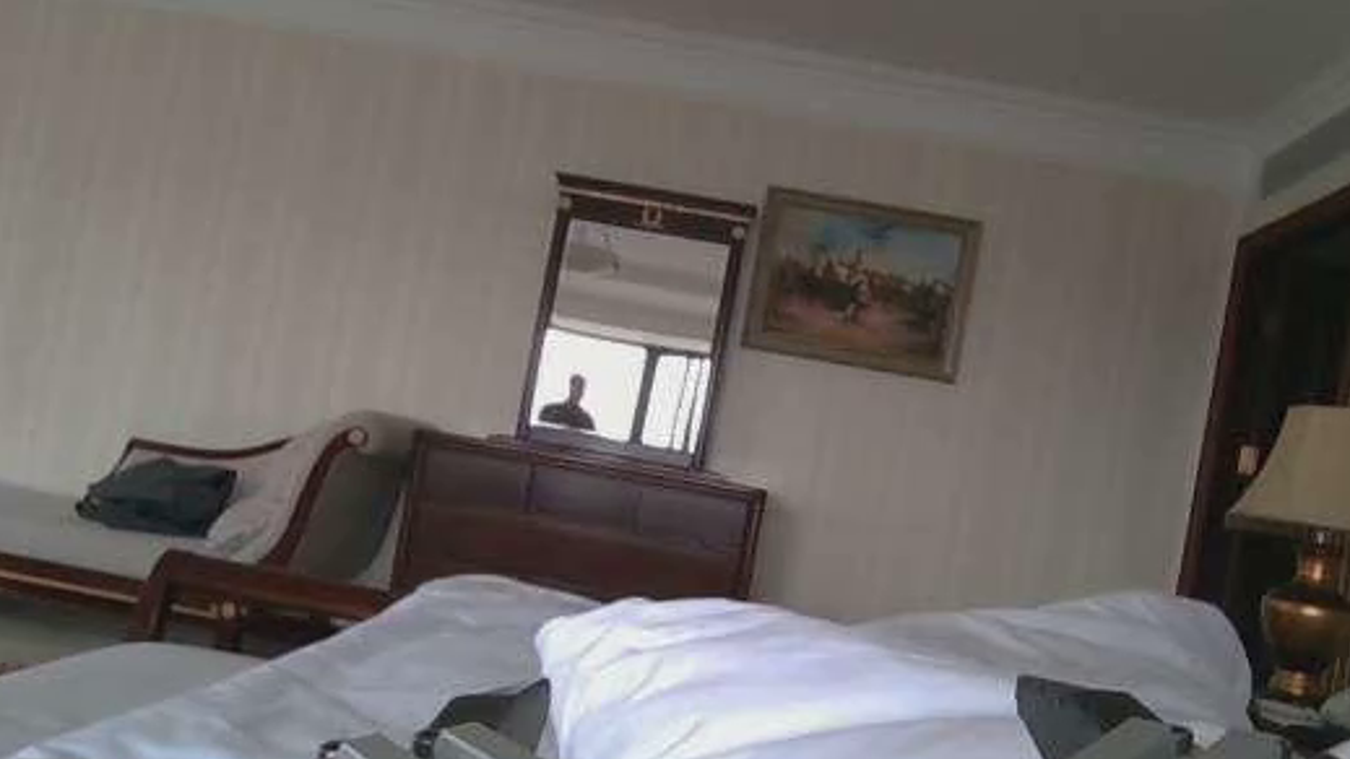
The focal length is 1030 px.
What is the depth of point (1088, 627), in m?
1.150
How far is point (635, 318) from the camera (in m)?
3.770
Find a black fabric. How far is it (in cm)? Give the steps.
Position in the image: (162, 495)
Opposite edges: (89, 486), (223, 504)
Size in pixels = sqrt((223 - 89)^2 + (504 - 486)^2) = 135 px
True size ≈ 42.4 cm
Depth = focal length * true size / size in pixels = 1030 * 42.4 / 135 = 323.5 cm
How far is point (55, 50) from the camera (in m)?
3.846
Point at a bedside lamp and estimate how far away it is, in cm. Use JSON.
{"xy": [1330, 489], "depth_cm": 238.3}
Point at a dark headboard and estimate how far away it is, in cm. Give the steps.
Position in the image: (602, 528)
Opposite edges: (410, 509), (753, 552)
Size in pixels = sqrt((753 - 410)^2 + (552 - 509)^2) = 346 px
True size ≈ 112.1 cm
Depth = focal length * true size / size in pixels = 1030 * 112.1 / 346 = 333.7 cm
